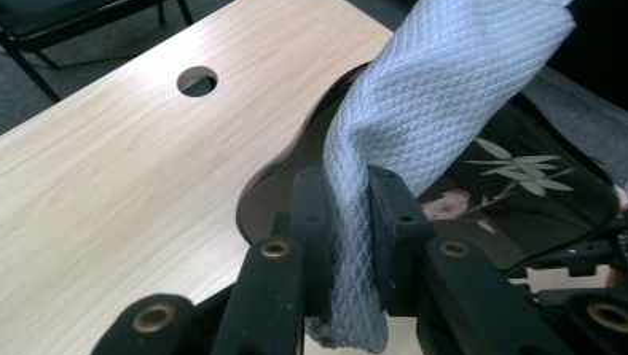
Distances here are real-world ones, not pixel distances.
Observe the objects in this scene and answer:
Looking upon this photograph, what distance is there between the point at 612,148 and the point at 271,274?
60.23 inches

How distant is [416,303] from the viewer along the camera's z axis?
0.256 feet

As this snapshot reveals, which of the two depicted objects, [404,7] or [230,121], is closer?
[230,121]

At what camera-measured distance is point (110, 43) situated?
117.6cm

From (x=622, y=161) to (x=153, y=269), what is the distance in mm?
1467

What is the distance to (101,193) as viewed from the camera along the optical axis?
0.356 m

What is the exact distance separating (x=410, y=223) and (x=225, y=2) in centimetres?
147.5

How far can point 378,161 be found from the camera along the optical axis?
0.106 metres

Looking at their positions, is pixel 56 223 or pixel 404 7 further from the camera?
pixel 404 7

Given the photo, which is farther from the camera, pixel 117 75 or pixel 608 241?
pixel 117 75

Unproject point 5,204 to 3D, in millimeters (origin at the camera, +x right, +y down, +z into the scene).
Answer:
(-311, 27, 345)

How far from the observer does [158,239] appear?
340 mm

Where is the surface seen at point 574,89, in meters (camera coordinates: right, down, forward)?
(0.976, -0.328, 1.286)

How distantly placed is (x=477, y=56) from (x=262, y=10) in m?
0.449

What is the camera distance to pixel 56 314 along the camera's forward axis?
30.6cm

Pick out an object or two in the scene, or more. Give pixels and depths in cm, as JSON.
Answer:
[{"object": "pale waffle-weave cloth", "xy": [443, 86], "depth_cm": 10.1}]

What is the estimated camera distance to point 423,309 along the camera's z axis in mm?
75

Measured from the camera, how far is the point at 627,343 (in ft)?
0.167
